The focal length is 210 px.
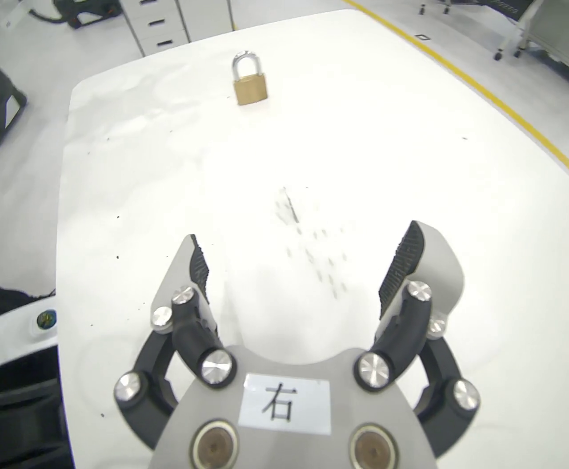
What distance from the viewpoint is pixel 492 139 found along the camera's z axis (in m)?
0.253

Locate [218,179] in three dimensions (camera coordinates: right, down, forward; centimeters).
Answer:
(-7.6, -4.9, 24.1)

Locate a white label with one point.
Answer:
(285, 404)

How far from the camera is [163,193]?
238mm

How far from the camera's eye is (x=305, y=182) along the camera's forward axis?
0.231 meters

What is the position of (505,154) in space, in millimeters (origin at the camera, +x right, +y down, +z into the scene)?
(264, -81, 241)

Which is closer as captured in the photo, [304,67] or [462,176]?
[462,176]

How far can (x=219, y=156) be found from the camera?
257 mm

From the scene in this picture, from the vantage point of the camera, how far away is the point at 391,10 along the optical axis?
2165 mm

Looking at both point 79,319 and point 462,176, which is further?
point 462,176

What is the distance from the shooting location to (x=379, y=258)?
18.9 cm

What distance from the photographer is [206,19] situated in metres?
1.449

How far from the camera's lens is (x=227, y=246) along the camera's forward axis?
20.2 cm

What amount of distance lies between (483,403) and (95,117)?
57.2 cm

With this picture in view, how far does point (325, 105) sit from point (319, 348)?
29.0 cm

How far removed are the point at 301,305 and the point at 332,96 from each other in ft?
0.922

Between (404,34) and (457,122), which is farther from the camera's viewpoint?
(404,34)

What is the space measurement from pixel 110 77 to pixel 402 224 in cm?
55.7
